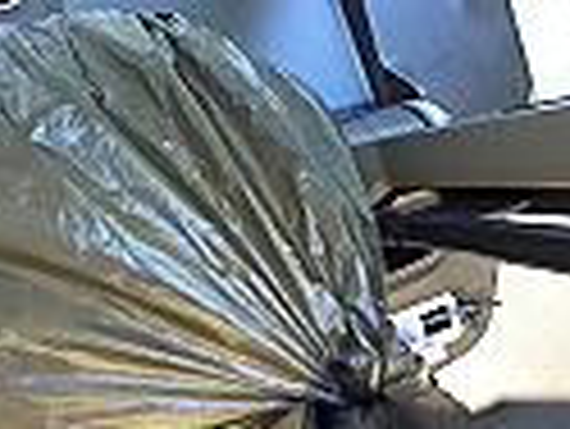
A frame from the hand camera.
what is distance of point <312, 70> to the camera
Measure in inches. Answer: Approximately 20.1 inches.
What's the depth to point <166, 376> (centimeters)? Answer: Approximately 11.9 centimeters.
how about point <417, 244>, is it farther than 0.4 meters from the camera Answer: Nope.
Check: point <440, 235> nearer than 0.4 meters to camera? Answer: Yep.
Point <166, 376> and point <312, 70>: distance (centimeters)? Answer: Approximately 45.7 centimeters.
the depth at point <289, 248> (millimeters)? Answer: Approximately 130 millimeters.
